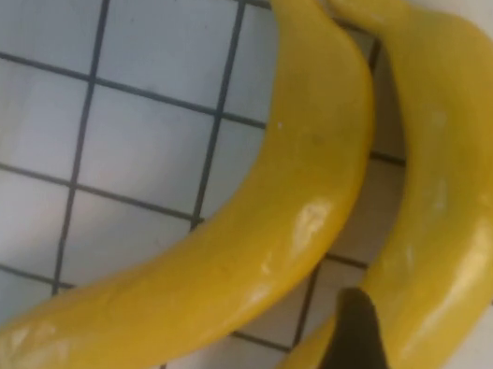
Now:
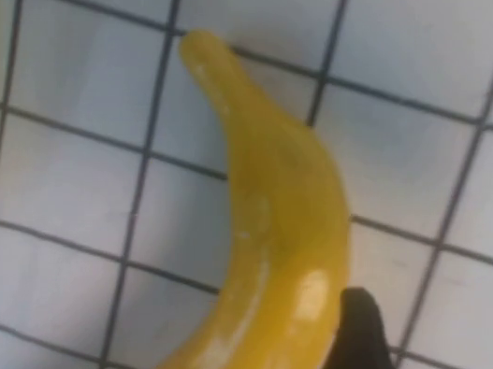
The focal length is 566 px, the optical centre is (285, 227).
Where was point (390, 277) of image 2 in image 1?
hidden
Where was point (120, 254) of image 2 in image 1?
[51, 280]
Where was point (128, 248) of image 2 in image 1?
[58, 274]
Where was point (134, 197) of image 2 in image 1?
[59, 229]
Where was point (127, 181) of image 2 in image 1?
[53, 216]
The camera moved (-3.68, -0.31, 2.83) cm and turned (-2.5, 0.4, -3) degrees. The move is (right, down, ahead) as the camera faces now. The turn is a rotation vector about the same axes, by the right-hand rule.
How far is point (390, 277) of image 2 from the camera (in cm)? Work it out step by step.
In image 1: hidden, so can't triangulate
Estimated depth ≈ 18.4 cm
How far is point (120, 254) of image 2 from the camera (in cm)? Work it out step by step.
In image 1: (51, 280)
Lens distortion: small
Corrected for the turn = (51, 280) rotated by (2.5, -0.4, 3) degrees = (45, 243)
Shift in x = 45 - 120 = -75 px
Pixels from centre = 45 - 285 = -240 px
Depth = (focal length * move right - pixels from centre * move ahead) / shift = (566 * (-3.68) - (-240) * 2.83) / (-75) = (-2082.88 - (-679.2)) / (-75) = -1403.68 / (-75) = 18.7 cm
